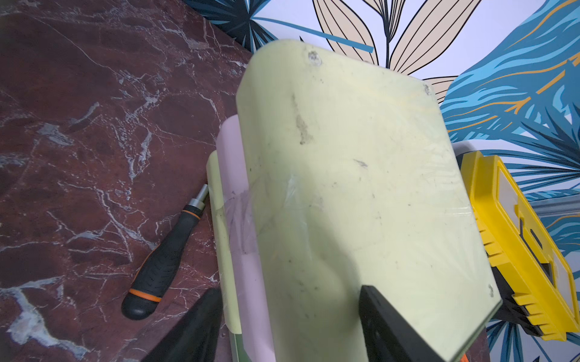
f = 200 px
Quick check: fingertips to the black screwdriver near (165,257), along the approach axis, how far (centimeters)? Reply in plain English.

Around 10.4 cm forward.

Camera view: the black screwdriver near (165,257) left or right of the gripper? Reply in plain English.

From what I can see, left.

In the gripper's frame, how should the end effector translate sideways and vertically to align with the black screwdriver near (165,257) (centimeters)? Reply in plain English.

You'd move 13.8 cm left and 8.7 cm down.

